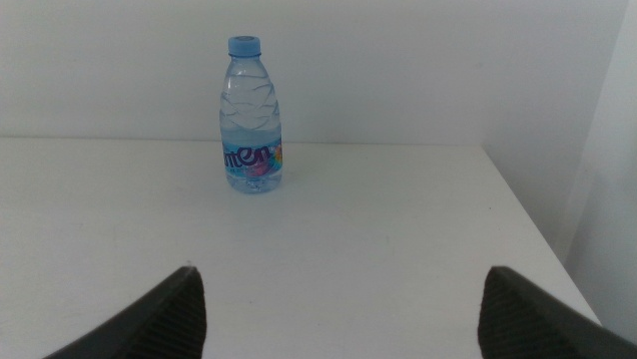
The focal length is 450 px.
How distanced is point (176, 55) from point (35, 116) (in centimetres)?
23.2

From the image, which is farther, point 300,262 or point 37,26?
point 37,26

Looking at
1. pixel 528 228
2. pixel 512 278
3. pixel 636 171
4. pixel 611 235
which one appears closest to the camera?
pixel 512 278

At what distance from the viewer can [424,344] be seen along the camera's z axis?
1.079 feet

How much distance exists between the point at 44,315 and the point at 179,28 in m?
0.382

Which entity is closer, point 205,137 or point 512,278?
point 512,278

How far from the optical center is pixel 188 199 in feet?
1.668

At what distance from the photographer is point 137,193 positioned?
1.698 ft

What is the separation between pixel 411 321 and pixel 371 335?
0.117ft

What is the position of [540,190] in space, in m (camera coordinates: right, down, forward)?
(0.336, 0.016, 0.693)

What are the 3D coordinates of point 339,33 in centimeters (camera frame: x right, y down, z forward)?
(2.6, -18.7, 58.2)

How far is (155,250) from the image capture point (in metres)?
0.421

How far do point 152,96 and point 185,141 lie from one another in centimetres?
7.6

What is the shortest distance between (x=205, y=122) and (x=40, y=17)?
241 millimetres

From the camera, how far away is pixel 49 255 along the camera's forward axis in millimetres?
411

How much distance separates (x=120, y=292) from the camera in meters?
0.369

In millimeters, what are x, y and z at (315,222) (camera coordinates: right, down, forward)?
(-3, 44, 471)

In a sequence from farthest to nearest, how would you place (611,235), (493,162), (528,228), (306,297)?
(493,162) > (611,235) > (528,228) > (306,297)

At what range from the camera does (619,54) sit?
1.894 feet

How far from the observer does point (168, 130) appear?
652mm

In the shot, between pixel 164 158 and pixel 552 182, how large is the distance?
0.562 metres

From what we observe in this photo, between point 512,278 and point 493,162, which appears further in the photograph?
point 493,162

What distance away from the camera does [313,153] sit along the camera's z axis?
624 millimetres
